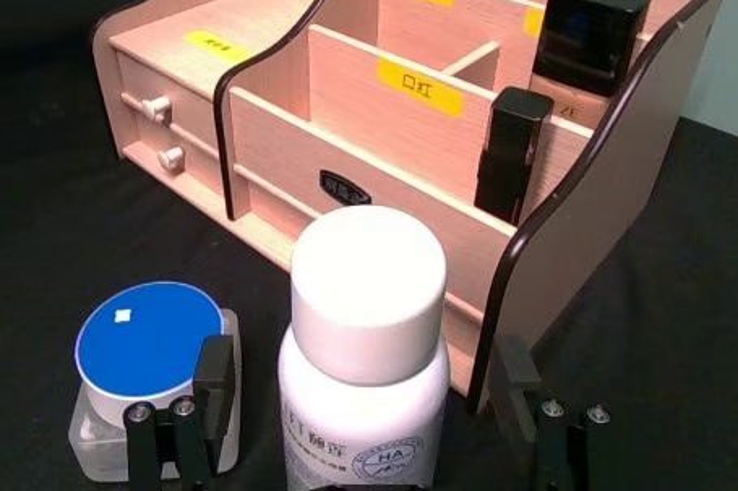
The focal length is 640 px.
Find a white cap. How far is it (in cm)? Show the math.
Location: (367, 266)
Edges: (368, 206), (368, 384)
Size in pixels = 384 − 206 = 178 px
Physical size ≈ 4.0 cm
Distance = focal length × physical size / size in pixels = 640 × 4.0 / 178 = 14.4 cm
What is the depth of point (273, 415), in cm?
27.1
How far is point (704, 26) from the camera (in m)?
0.297
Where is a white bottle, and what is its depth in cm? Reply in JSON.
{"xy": [364, 357], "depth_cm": 13.7}
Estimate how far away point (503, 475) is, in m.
0.248
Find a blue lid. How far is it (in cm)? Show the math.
Location: (137, 349)
Edges: (109, 393), (182, 283)
Size in pixels = √((182 − 109)² + (393 − 283)²) = 132 px
Physical size ≈ 5.0 cm
Distance = focal length × physical size / size in pixels = 640 × 5.0 / 132 = 24.2 cm
